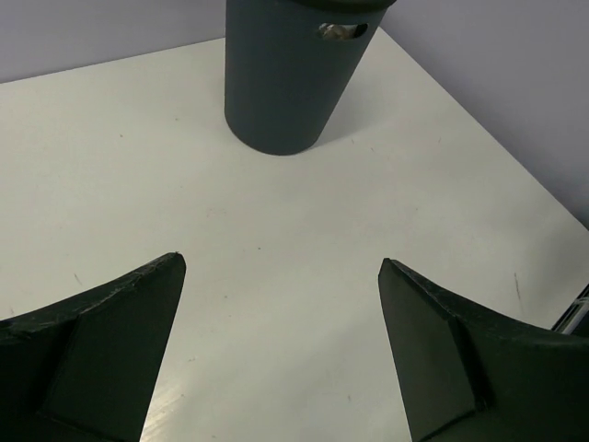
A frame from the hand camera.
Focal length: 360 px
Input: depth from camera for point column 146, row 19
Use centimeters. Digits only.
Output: 53.8
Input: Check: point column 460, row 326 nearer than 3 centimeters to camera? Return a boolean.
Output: false
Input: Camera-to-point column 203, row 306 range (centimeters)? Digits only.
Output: 40.8
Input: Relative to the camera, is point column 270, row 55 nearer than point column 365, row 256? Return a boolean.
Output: true
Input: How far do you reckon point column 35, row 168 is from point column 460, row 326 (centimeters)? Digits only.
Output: 51.3
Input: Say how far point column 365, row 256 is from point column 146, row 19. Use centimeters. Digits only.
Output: 47.7
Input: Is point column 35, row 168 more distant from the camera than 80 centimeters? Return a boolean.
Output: false
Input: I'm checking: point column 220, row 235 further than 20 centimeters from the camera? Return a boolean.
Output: true
